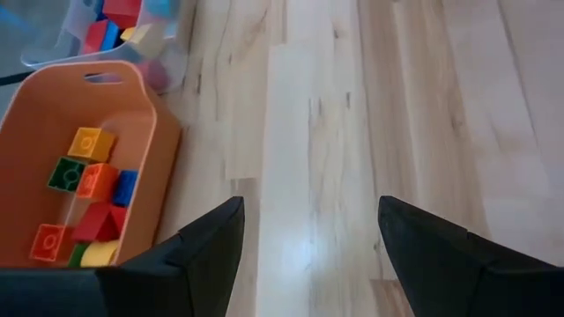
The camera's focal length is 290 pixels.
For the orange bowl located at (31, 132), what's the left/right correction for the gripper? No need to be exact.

26 centimetres left, approximately.

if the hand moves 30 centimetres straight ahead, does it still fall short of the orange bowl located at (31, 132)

No

